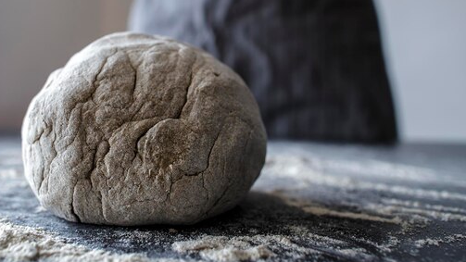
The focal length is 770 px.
**Question:** So how far away from us is the ball of dough in this picture?
(1) 0.931 m
(2) 0.611 m
**Answer:** 2

**Question:** Camera-to-spot at column 147, row 88 range?
(1) 0.330 m
(2) 0.624 m
**Answer:** 2

**Question:** Estimate depth: the spot at column 57, row 154.
(1) 0.358 m
(2) 0.620 m
**Answer:** 2

**Question:** How far is the spot at column 159, row 135 from where the picture was taken?
(1) 1.286 m
(2) 0.609 m
**Answer:** 2

**Question:** What's the distance from my viewpoint to the spot at column 117, row 187?
(1) 0.608 m
(2) 1.237 m
**Answer:** 1

**Question:** how far is it the spot at column 147, row 88 to the spot at column 159, row 135
(1) 0.025 m
(2) 0.042 m
**Answer:** 2

